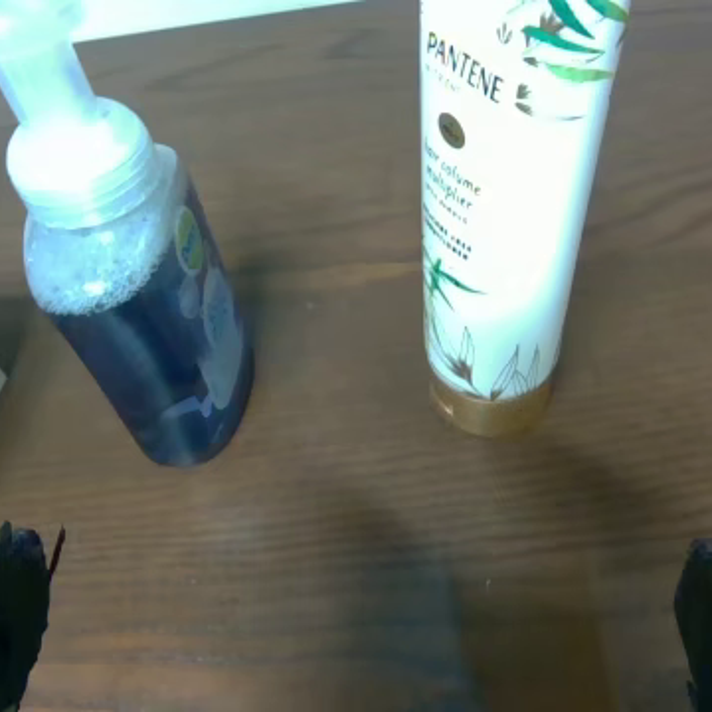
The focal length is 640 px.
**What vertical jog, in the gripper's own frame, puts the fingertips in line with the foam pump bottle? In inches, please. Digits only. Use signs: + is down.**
-0.7

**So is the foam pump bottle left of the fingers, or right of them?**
left

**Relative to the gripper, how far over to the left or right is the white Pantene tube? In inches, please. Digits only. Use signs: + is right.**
+1.3

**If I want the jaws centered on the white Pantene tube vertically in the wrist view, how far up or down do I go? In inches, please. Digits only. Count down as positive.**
-2.7

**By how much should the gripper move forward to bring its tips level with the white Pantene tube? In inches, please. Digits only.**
3.2

